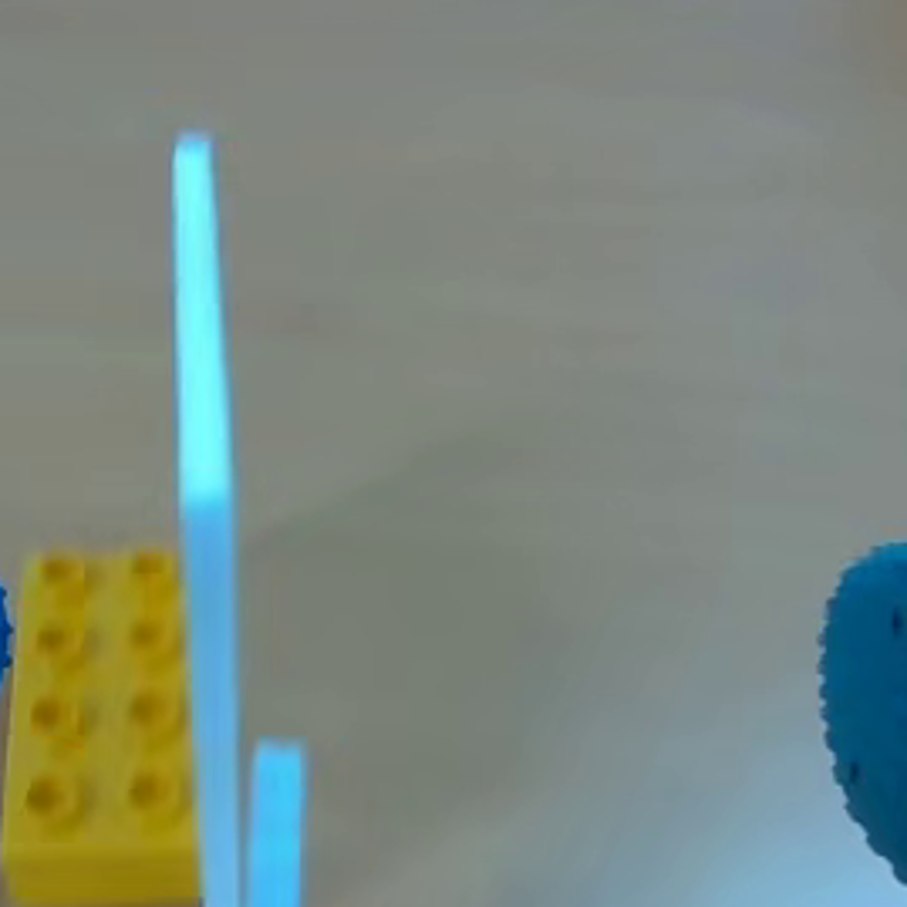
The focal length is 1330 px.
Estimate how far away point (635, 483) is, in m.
0.291
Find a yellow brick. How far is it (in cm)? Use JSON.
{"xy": [102, 780], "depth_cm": 20.3}
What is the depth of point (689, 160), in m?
0.382
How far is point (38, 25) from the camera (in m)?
0.412
